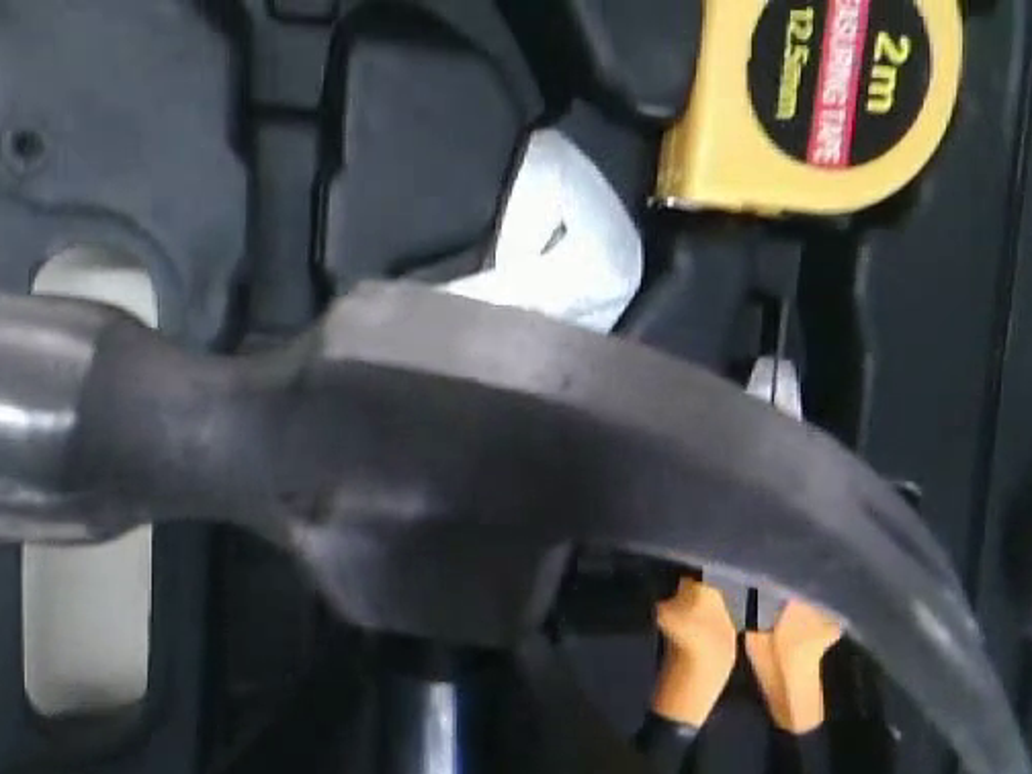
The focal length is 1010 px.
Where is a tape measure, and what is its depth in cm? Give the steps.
Position in the image: (820, 107)
Edge pixels: (689, 107), (953, 107)
Apparent size = 953 − 689 = 264 px
Physical size ≈ 5.6 cm
Depth = focal length × physical size ÷ apparent size = 1010 × 5.6 ÷ 264 = 21.4 cm
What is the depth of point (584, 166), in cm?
20.5
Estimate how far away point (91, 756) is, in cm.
20.1
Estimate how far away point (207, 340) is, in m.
0.195
